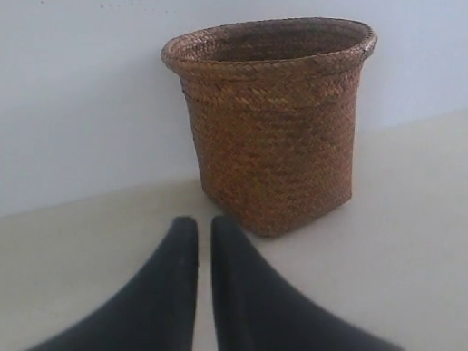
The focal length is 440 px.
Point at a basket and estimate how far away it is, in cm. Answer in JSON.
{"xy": [271, 147], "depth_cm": 48.1}
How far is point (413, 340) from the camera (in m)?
0.390
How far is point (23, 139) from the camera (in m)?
0.613
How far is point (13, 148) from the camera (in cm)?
61.3
